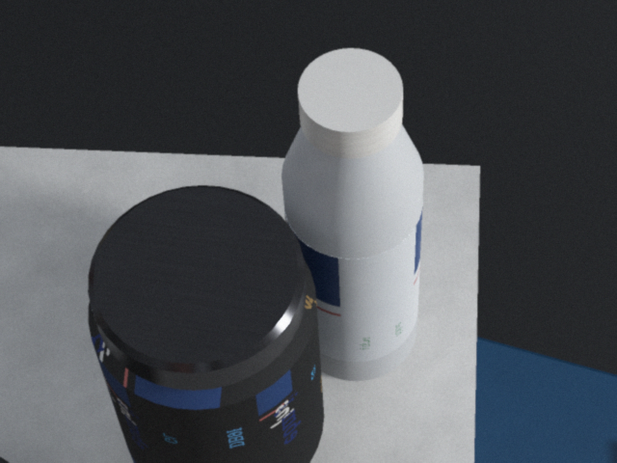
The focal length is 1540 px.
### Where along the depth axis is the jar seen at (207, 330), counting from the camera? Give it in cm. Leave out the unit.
44.0

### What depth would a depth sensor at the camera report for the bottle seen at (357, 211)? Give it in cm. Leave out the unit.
45.7

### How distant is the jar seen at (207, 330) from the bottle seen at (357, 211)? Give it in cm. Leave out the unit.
5.8

